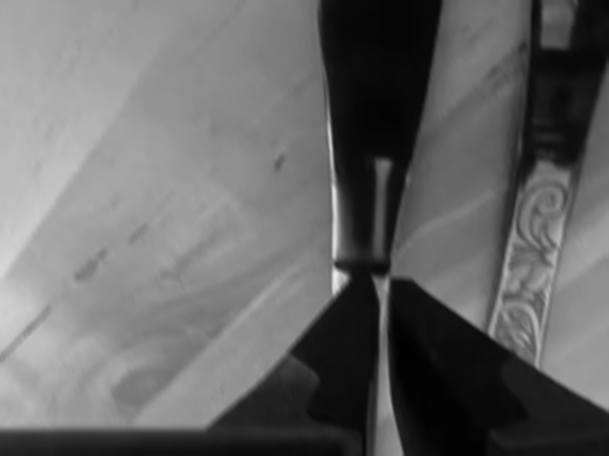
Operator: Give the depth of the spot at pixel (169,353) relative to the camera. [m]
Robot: 0.139 metres
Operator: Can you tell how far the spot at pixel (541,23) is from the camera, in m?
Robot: 0.091 metres
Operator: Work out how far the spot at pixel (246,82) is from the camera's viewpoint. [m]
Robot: 0.102 metres
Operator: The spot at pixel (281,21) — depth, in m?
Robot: 0.096 metres
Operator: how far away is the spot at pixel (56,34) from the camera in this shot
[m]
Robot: 0.100 metres
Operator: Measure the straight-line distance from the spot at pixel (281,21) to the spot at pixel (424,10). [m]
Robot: 0.023 metres
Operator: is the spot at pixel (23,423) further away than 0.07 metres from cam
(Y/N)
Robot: Y
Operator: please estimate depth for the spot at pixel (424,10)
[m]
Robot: 0.091 metres
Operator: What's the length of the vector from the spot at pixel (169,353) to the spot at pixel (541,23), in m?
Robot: 0.102 metres
